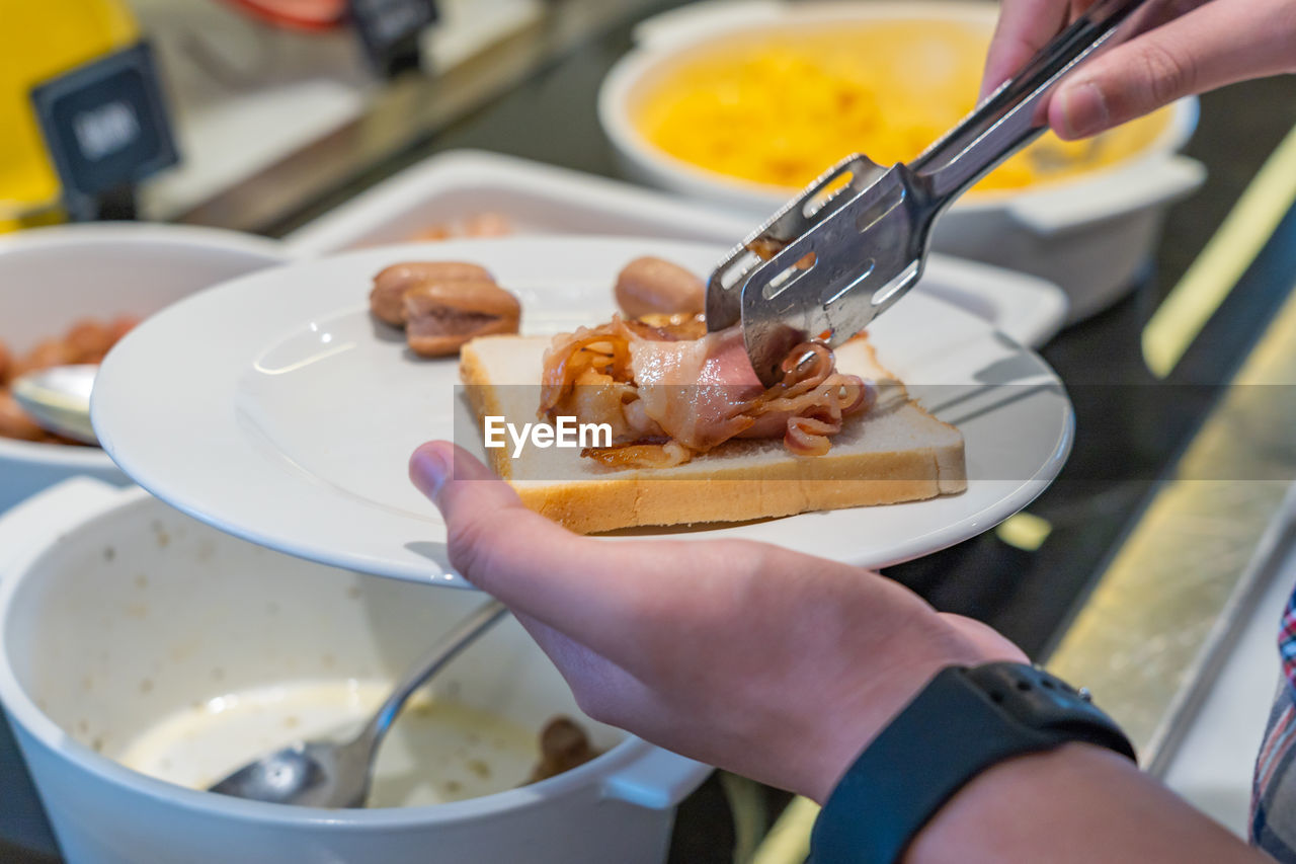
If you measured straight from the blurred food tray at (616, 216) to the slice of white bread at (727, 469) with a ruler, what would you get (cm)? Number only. 30.4
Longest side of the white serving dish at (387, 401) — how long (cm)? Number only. 25.7
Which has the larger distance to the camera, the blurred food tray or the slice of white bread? blurred food tray
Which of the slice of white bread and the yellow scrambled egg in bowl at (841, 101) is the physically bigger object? yellow scrambled egg in bowl
